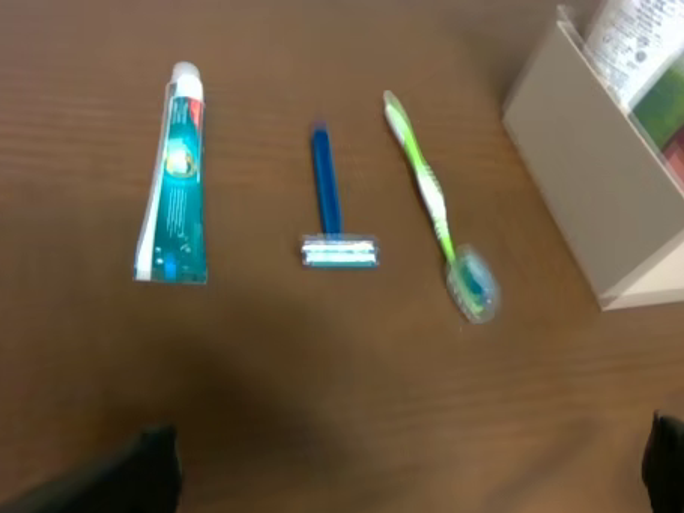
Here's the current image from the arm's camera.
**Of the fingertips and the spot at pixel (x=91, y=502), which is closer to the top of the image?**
The fingertips are closer to the top edge than the spot at pixel (x=91, y=502).

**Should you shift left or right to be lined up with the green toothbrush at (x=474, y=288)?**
It's right for the green toothbrush at (x=474, y=288).

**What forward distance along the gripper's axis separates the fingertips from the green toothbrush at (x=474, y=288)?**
It's 17.5 centimeters.

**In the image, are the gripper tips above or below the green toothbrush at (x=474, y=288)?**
In the image, the gripper tips are below the green toothbrush at (x=474, y=288).

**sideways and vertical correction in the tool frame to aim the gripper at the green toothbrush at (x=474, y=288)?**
It's 4.1 centimeters right and 5.8 centimeters down.

